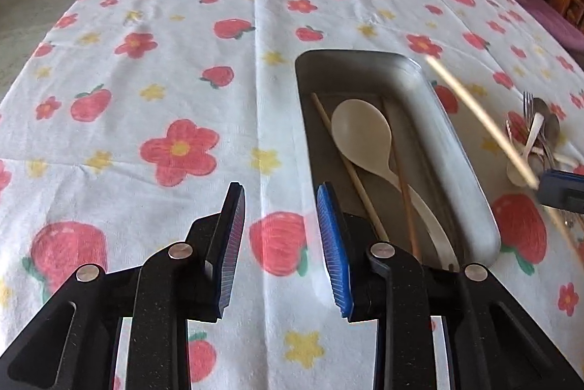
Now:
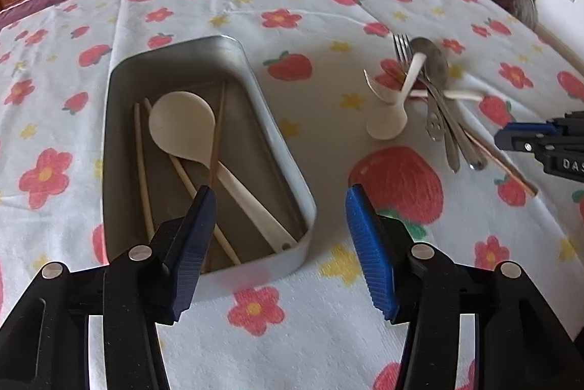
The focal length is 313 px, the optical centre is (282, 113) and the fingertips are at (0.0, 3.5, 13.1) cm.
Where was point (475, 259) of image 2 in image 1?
[558, 299]
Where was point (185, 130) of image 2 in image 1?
[366, 140]
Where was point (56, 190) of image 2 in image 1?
[197, 170]
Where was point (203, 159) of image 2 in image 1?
[384, 174]
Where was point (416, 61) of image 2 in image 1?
[536, 120]
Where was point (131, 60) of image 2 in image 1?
[312, 53]
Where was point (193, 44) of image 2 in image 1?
[372, 55]
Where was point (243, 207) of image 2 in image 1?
[428, 227]
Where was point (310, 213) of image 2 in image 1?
[486, 243]
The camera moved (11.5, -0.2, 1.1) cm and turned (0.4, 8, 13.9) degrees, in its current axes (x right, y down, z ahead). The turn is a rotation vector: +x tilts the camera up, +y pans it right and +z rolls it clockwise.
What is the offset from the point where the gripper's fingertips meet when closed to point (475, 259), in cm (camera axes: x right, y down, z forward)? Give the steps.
Match in image 1: (558, 299)
Lens distortion: too large to triangulate
Depth by eye ≈ 18.1 cm
Right of the camera ≈ 14.3 cm
Down from the camera ≈ 10.8 cm
From the fingertips = (right, down, depth) - fingertips = (14.3, 10.8, 18.1) - (0.0, 3.5, 13.1) = (14.3, 7.3, 5.0) cm
Between the fingers? no
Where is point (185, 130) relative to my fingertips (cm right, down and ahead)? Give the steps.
Match in image 1: (366, 140)
Lens distortion: small
Corrected for the turn = (366, 140) rotated by (-0.4, -8, -13.9) degrees = (325, 126)
Disparity in x = 325 - 185 = 140 px
Pixels from centre = 325 - 282 = 43 px
Depth = (focal length · move right - pixels from centre · move ahead) / disparity = (313 · 11.5 - 43 · 1.1) / 140 = (3599.5 - 47.3) / 140 = 3552.2 / 140 = 25.4 cm
Right of the camera ≈ -8.1 cm
Down from the camera ≈ 1.4 cm
From the fingertips = (right, down, depth) - fingertips = (-8.1, 1.4, 25.4) - (0.0, 3.5, 13.1) = (-8.1, -2.1, 12.3) cm
Between the fingers? no
